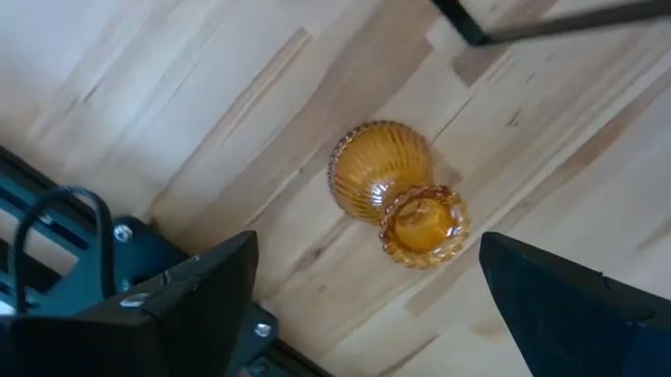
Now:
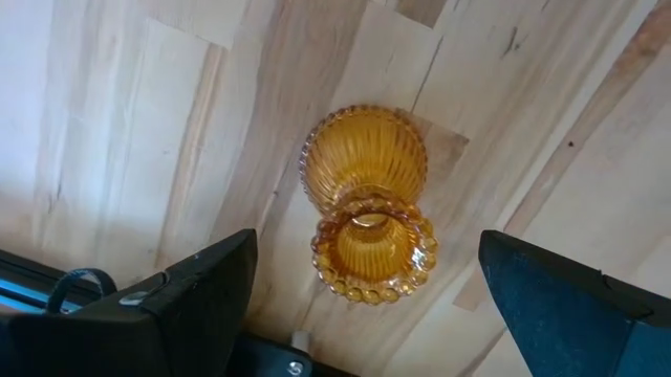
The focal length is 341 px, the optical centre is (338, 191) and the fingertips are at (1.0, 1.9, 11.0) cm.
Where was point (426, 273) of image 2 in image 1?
[462, 242]
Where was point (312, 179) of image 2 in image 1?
[342, 168]
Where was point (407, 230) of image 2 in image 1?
[446, 213]
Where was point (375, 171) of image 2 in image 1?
[407, 174]
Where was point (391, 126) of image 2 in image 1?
[421, 147]
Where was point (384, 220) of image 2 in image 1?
[429, 207]
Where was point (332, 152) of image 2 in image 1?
[368, 151]
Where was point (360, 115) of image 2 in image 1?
[396, 130]
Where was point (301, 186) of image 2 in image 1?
[326, 170]
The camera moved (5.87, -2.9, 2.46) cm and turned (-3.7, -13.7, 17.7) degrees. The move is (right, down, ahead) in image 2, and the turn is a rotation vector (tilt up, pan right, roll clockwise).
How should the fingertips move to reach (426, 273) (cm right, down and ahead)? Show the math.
In image 1: (462, 242)
Lens distortion: small
With the camera's turn undone = (462, 242) rotated by (3.7, 13.7, -17.7) degrees = (571, 166)
Disparity in x = 571 − 426 = 145 px
Pixels from centre = 571 − 338 = 233 px
Depth = (focal length × move right − pixels from centre × move ahead) ÷ disparity = (341 × 5.87 − 233 × 2.46) ÷ 145 = (2001.67 − 573.18) ÷ 145 = 1428.49 ÷ 145 = 9.9 cm
Right of the camera = (x − centre x) × depth ÷ focal length = (426 − 338) × 9.9 ÷ 341 = 2.6 cm
Down from the camera = (y − centre y) × depth ÷ focal length = (273 − 191) × 9.9 ÷ 341 = 2.4 cm
From the fingertips = (right, down, depth) − fingertips = (2.6, 2.4, 9.9) − (1.0, 1.9, 11.0) = (1.6, 0.5, -1.1) cm
Between the fingers? yes
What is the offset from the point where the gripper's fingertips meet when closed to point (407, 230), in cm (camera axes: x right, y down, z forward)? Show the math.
In image 1: (446, 213)
Lens distortion: small
With the camera's turn undone = (446, 213) rotated by (3.7, 13.7, -17.7) degrees = (542, 141)
Disparity in x = 542 − 407 = 135 px
Pixels from centre = 542 − 338 = 204 px
Depth = (focal length × move right − pixels from centre × move ahead) ÷ disparity = (341 × 5.87 − 204 × 2.46) ÷ 135 = (2001.67 − 501.84) ÷ 135 = 1499.83 ÷ 135 = 11.1 cm
Right of the camera = (x − centre x) × depth ÷ focal length = (407 − 338) × 11.1 ÷ 341 = 2.2 cm
Down from the camera = (y − centre y) × depth ÷ focal length = (230 − 191) × 11.1 ÷ 341 = 1.3 cm
From the fingertips = (right, down, depth) − fingertips = (2.2, 1.3, 11.1) − (1.0, 1.9, 11.0) = (1.2, -0.6, 0.1) cm
Between the fingers? yes
